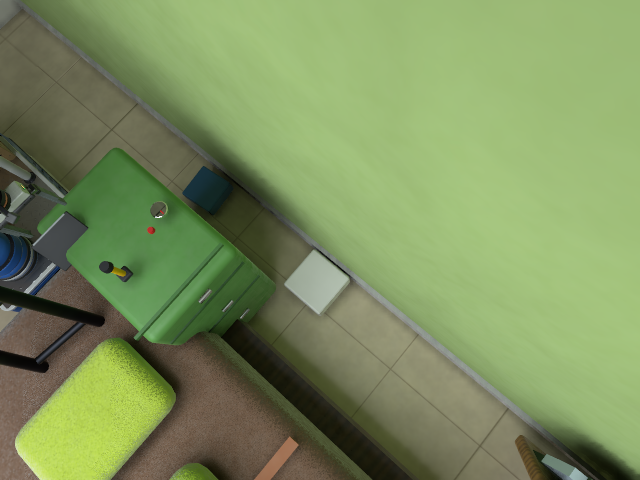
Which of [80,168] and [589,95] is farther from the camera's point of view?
[80,168]

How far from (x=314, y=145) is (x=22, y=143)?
2286 mm

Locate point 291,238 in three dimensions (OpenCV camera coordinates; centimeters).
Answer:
(-14.0, -0.7, 232.5)

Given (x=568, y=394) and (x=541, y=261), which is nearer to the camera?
(x=541, y=261)

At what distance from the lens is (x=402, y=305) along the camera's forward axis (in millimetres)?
1948

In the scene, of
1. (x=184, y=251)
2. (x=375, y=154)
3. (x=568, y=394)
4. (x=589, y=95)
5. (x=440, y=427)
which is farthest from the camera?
(x=440, y=427)

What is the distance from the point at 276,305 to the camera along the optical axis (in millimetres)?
2247

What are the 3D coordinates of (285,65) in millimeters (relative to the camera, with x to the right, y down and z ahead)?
(-57, -288, 783)

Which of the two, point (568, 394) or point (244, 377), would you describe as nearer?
point (568, 394)

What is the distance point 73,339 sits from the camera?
1728 mm

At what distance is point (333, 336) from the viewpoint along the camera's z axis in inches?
86.07

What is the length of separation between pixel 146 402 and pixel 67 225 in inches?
24.80

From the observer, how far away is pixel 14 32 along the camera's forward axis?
2.81 metres

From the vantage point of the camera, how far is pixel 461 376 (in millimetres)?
2091

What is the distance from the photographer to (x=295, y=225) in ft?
7.40

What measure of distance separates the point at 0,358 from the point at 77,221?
490mm

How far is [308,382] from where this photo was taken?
1.98 meters

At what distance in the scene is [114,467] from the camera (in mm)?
1508

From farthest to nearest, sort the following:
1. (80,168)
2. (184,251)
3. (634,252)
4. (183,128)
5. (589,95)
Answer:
1. (80,168)
2. (183,128)
3. (184,251)
4. (634,252)
5. (589,95)

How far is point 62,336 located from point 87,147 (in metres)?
1.27

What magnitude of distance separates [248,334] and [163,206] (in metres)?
0.73

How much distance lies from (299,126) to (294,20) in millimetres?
360

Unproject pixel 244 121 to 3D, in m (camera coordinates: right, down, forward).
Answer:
(-0.206, -0.324, 1.299)
